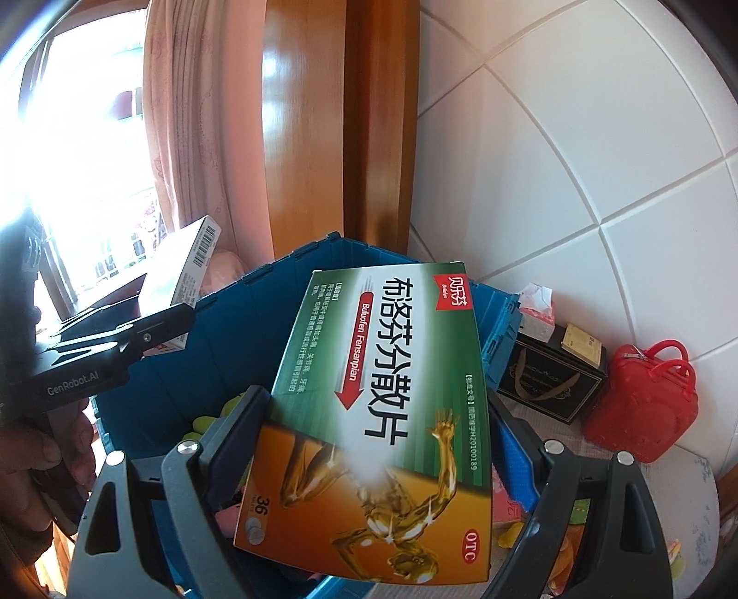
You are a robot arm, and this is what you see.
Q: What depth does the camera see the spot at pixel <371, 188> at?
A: Approximately 61.1 centimeters
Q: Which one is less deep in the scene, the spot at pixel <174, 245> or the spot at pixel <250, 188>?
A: The spot at pixel <174, 245>
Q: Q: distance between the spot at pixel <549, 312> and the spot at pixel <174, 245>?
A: Approximately 60.8 centimeters
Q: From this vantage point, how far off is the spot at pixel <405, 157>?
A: Approximately 53.8 centimeters
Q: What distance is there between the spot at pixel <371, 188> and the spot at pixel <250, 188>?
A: Approximately 75.3 centimeters
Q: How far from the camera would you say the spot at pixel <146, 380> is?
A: Approximately 32.0 centimeters
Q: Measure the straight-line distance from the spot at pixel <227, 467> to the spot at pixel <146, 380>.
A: Approximately 38.9 centimeters
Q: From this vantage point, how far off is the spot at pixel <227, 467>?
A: Approximately 6.9 centimeters
